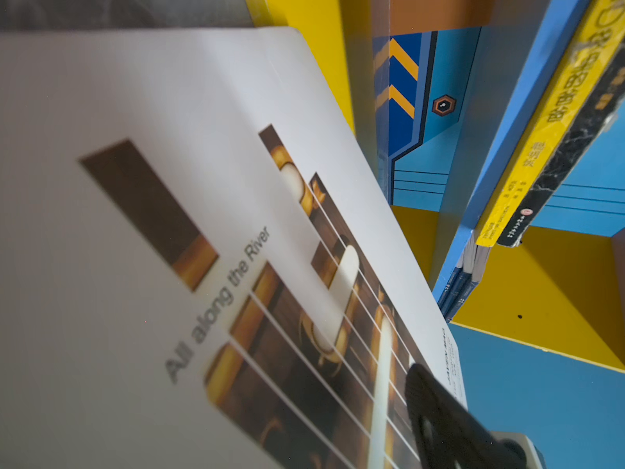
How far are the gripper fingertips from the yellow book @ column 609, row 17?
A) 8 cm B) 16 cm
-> B)
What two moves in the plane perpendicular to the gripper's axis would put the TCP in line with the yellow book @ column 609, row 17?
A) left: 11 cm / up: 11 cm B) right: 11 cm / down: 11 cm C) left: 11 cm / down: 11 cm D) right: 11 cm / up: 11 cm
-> D)
